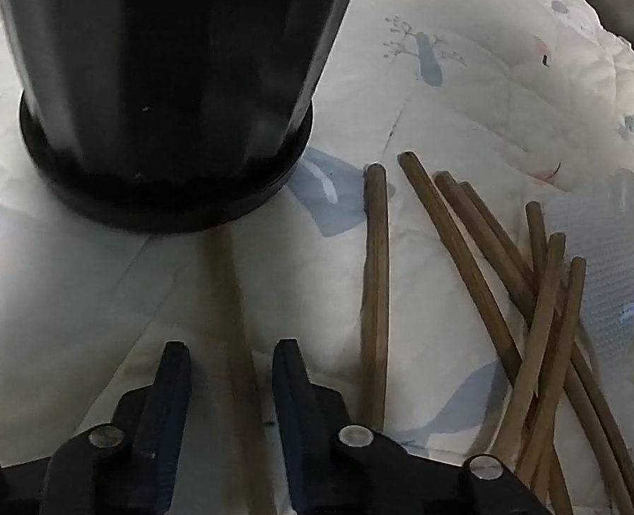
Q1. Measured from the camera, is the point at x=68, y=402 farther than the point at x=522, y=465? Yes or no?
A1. No.

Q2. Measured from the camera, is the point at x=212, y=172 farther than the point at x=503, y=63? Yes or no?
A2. No.

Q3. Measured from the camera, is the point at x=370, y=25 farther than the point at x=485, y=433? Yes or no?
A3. Yes.

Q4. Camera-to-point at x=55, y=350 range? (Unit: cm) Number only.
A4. 11.1

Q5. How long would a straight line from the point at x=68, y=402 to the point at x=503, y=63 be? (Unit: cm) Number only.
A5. 29.9

